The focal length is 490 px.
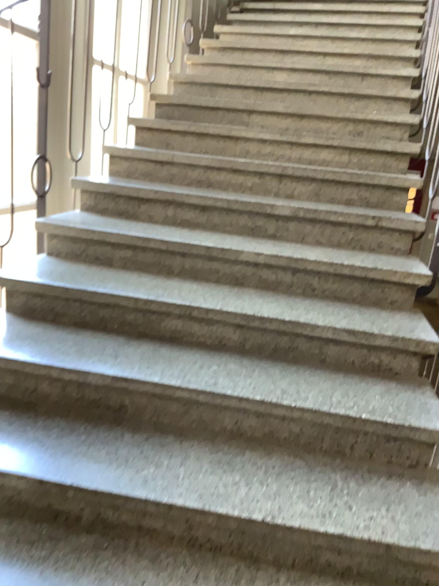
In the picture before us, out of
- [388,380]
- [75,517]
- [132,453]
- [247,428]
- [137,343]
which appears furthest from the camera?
[137,343]

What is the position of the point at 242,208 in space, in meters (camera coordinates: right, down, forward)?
(0.11, -0.36, 2.26)

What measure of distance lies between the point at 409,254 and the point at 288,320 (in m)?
0.76

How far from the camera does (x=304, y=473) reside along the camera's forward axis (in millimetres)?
1388

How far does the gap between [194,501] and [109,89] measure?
7.53ft

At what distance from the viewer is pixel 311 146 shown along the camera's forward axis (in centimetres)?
273

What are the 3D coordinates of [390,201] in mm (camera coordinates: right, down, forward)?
(819, -404, 2340)

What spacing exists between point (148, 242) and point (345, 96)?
6.33 ft

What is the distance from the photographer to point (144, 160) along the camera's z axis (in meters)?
2.61

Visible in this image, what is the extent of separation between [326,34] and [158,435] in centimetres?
365

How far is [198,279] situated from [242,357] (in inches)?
16.7

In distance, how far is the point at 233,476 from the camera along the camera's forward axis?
4.44ft

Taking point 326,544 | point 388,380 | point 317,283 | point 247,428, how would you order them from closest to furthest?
point 326,544
point 247,428
point 388,380
point 317,283

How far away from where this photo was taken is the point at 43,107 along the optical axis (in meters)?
2.08

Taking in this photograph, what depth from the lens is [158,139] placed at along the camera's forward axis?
2.92m

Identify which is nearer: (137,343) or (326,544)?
(326,544)

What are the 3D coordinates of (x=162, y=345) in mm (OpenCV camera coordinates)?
(-205, 214, 1790)

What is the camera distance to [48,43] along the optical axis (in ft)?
6.84

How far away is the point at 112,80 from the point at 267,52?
1.50 meters

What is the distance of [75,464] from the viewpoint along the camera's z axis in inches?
52.6

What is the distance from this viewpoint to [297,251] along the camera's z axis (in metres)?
2.00

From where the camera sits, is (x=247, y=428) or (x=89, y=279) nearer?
(x=247, y=428)

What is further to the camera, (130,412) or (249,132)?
(249,132)
